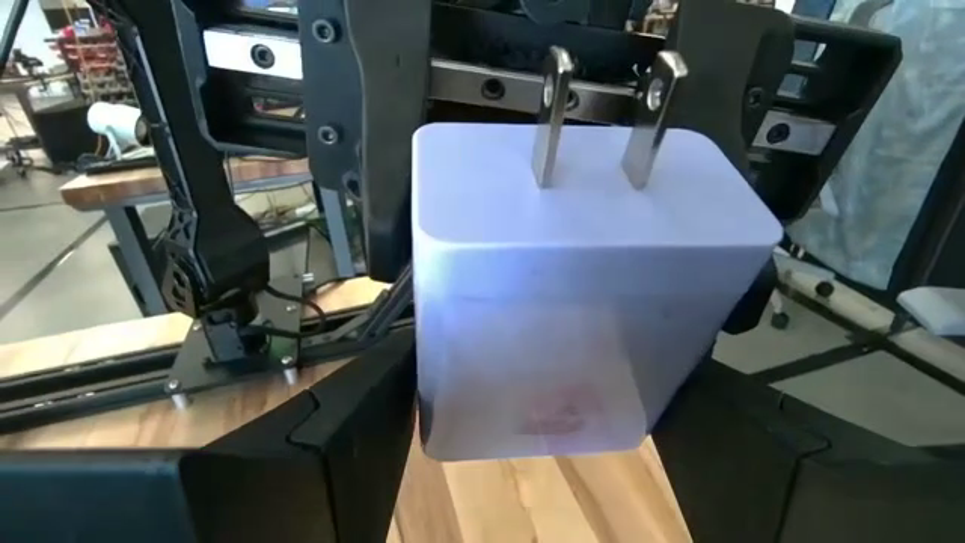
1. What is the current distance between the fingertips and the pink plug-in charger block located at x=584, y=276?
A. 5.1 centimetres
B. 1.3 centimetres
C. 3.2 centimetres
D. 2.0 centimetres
A. 5.1 centimetres
